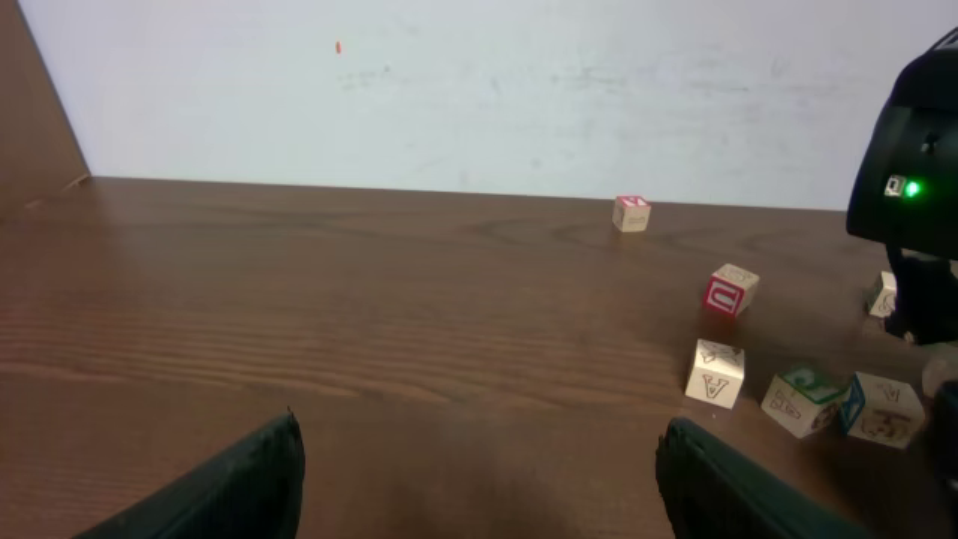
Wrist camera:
How far off are the gripper fingertips from the pale block at 716,376?
(A) 93 cm (B) 26 cm (C) 174 cm (D) 50 cm
B
How far off are the gripper fingertips from the pale cube at 803,397?
(A) 28 cm (B) 57 cm
A
How far off are the gripper fingertips from the red-faced cube at 734,283?
(A) 36 cm (B) 64 cm
A
